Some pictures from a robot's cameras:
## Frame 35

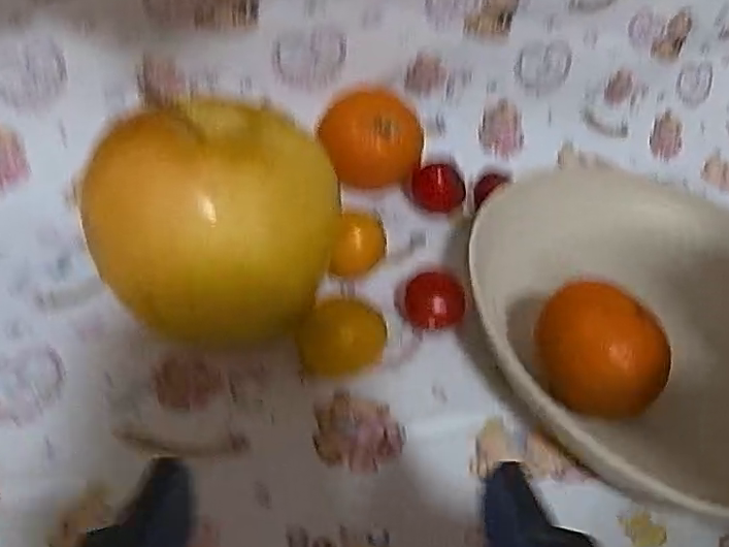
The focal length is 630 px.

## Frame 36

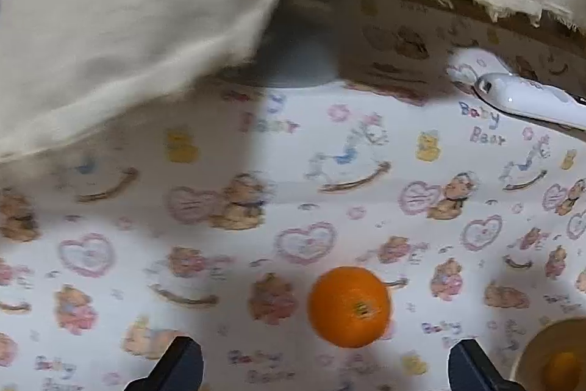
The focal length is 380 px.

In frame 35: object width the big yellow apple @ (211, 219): 3.3 inches
